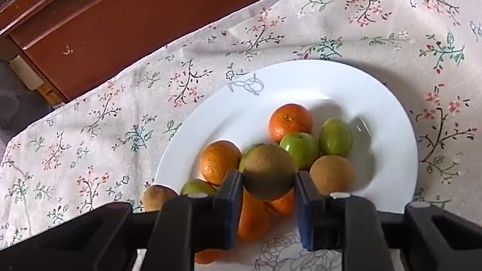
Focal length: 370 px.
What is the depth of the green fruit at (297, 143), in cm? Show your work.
Actual span ≈ 2.4 cm
Opposite edges: (289, 133), (313, 162)
Span in pixels = √((313 - 289)² + (162 - 133)²) = 38 px
Depth = focal length × actual span / span in pixels = 370 × 2.4 / 38 = 23.4 cm
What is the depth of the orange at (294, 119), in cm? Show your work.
Actual span ≈ 3.2 cm
Opposite edges: (268, 127), (310, 115)
Span in pixels = √((310 - 268)² + (127 - 115)²) = 44 px
Depth = focal length × actual span / span in pixels = 370 × 3.2 / 44 = 26.9 cm
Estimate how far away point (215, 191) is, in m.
0.255
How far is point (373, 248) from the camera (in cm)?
7.0
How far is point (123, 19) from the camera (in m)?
0.396
